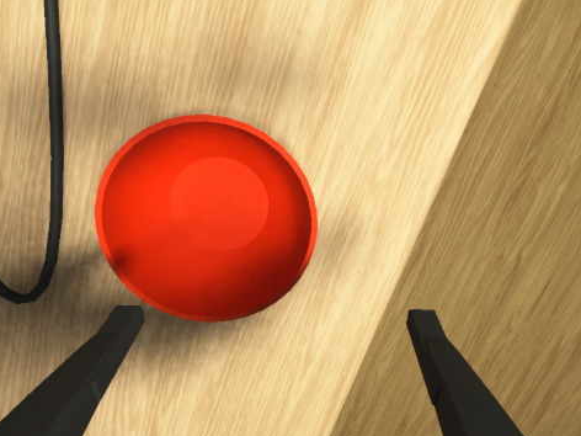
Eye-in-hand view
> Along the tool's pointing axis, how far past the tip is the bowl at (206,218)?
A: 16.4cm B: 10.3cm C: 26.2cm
B
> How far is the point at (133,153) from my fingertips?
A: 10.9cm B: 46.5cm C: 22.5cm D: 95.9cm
A
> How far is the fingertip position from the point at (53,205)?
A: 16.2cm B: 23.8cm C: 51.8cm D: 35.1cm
A
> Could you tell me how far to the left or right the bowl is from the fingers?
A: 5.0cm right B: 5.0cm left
B
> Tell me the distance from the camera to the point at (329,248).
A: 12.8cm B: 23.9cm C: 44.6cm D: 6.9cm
B
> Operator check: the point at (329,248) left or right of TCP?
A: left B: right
B
